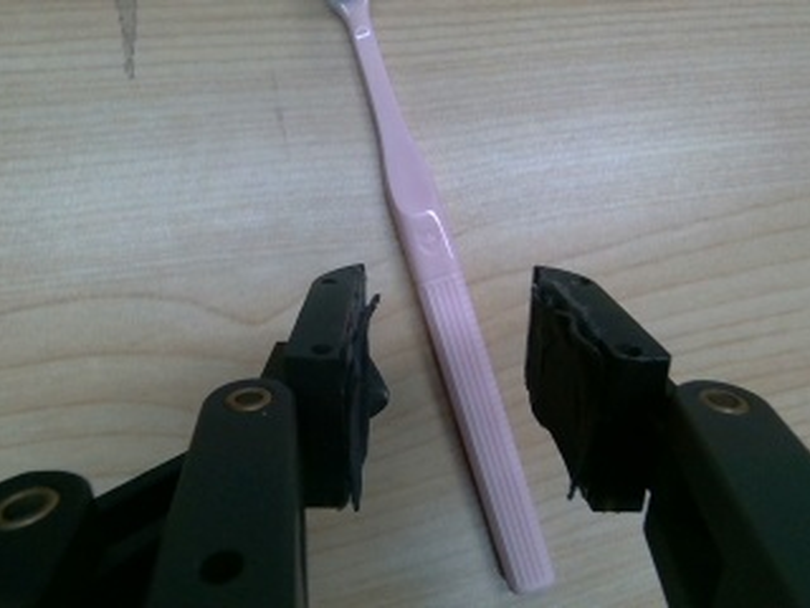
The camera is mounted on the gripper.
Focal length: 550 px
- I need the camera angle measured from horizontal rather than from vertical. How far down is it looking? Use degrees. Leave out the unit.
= 80
